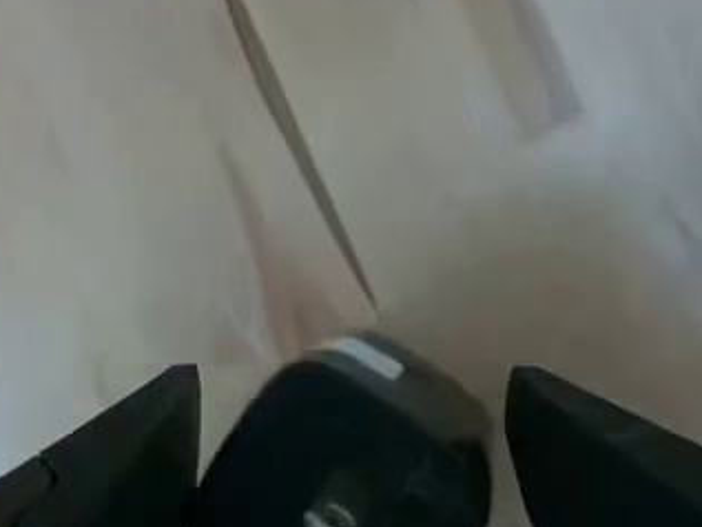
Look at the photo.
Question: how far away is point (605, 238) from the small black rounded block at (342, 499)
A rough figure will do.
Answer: I'd say 0.06 m.

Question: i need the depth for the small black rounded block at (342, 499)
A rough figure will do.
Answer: That's 0.09 m.

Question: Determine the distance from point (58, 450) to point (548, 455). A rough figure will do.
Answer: ~0.06 m

